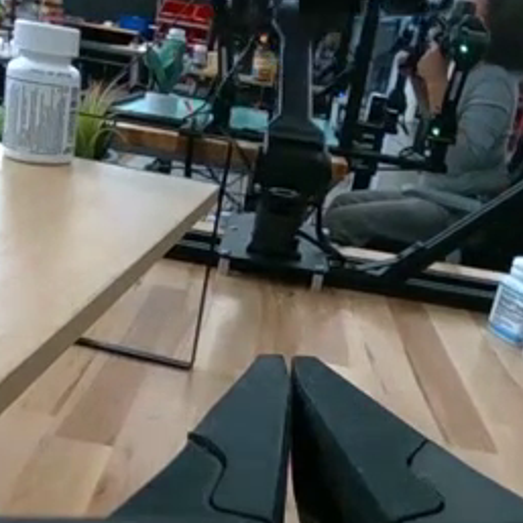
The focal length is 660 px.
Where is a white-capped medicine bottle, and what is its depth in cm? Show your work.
Position in the image: (41, 88)
Opposite edges: (36, 162), (47, 24)
Size in pixels = √((47 - 36)² + (162 - 24)²) = 138 px
Real size ≈ 9.2 cm
Distance = focal length × real size / size in pixels = 660 × 9.2 / 138 = 44.0 cm
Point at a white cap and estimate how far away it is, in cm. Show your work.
Position in the image: (41, 37)
Opposite edges: (14, 33), (78, 44)
Size in pixels = √((78 - 14)² + (44 - 33)²) = 65 px
Real size ≈ 4.2 cm
Distance = focal length × real size / size in pixels = 660 × 4.2 / 65 = 42.6 cm
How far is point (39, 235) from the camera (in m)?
0.335
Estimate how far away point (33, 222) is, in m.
0.351
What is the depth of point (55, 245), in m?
0.323
